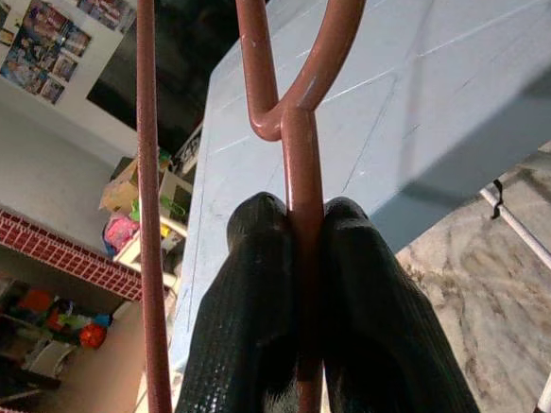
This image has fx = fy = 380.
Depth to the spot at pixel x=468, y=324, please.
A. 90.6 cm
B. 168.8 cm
A.
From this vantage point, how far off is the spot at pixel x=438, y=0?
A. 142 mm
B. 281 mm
B.
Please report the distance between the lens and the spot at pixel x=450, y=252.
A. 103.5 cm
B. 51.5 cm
A.
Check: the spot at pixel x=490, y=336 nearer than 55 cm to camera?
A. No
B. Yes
A.
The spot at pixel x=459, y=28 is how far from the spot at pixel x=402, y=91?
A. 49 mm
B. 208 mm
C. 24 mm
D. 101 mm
A.
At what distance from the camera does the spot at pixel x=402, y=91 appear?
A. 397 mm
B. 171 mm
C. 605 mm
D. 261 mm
D.
